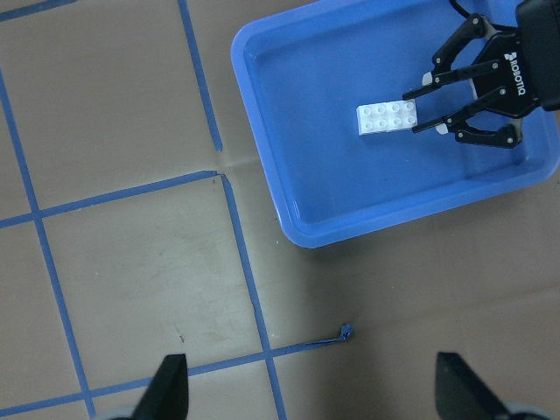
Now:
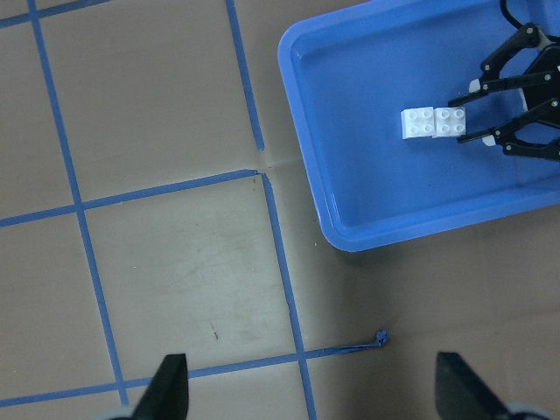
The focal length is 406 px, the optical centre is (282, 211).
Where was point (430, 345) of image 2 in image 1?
[394, 336]
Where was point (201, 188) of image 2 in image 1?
[161, 191]
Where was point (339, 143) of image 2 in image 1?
[296, 141]
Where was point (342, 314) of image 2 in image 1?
[307, 310]
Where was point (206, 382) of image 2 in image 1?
hidden
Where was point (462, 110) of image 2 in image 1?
[412, 102]
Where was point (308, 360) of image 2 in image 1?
[275, 359]
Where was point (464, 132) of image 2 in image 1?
[415, 123]
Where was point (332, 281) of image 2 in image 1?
[295, 278]
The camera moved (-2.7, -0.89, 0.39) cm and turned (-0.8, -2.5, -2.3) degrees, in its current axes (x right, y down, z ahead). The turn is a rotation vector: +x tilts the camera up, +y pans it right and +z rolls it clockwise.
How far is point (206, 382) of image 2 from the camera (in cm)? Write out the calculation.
Same point in image 1: hidden, so can't triangulate
Estimated depth ≈ 52.4 cm
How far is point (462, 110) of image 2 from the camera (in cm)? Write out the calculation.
Same point in image 1: (412, 102)
Lens distortion: small
Corrected for the turn = (412, 102) rotated by (0.8, 2.5, 2.3) degrees = (437, 100)
Parallax in x = 437 − 462 = -25 px
Pixels from centre = 437 − 282 = 155 px
Depth = (focal length × move right − pixels from centre × move ahead) ÷ parallax = (406 × (-2.7) − 155 × 0.39) ÷ (-25) = (-1096.2 − 60.45) ÷ (-25) = -1156.65 ÷ (-25) = 46.3 cm
